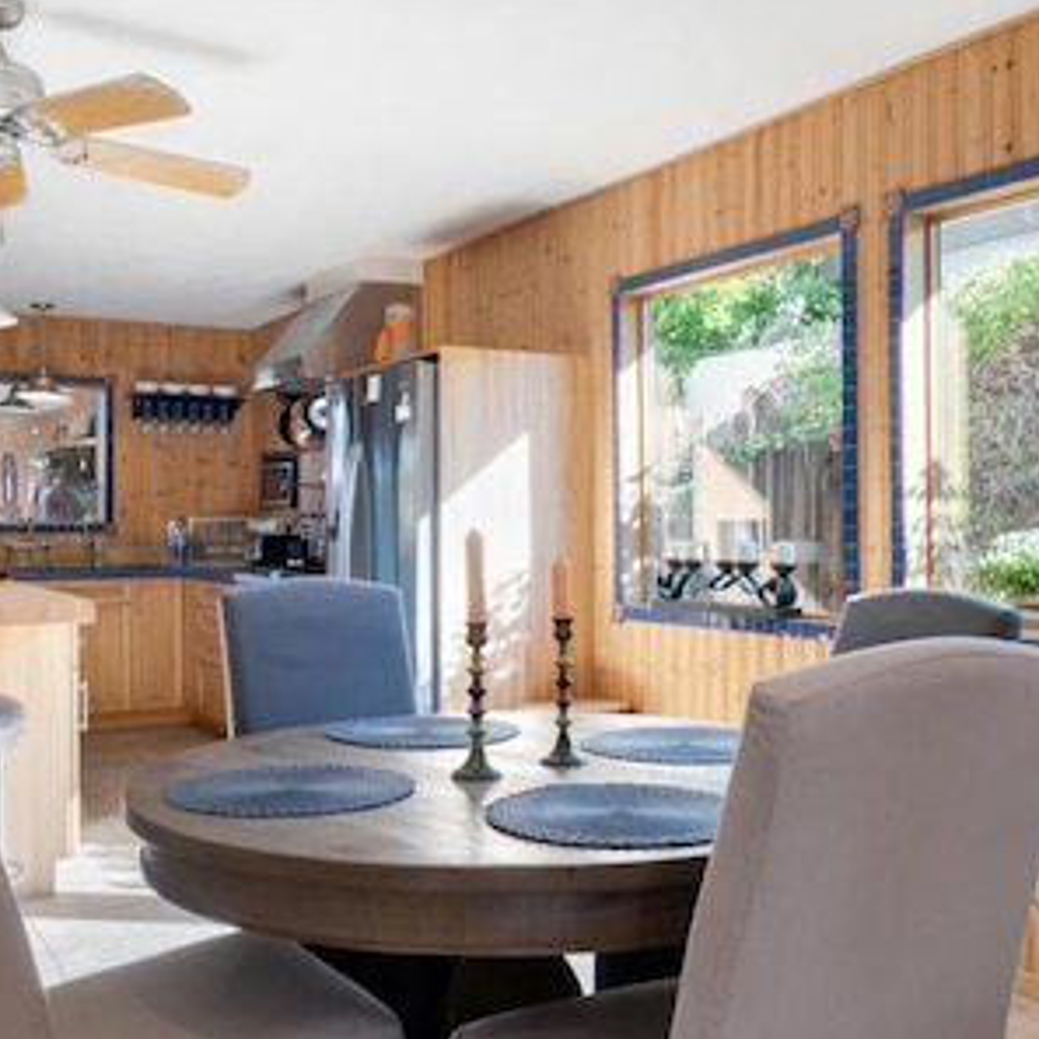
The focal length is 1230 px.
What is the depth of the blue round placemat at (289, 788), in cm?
193.8
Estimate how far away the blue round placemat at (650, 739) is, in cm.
231.6
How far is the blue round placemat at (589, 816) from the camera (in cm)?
175.9
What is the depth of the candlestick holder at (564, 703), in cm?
218.1
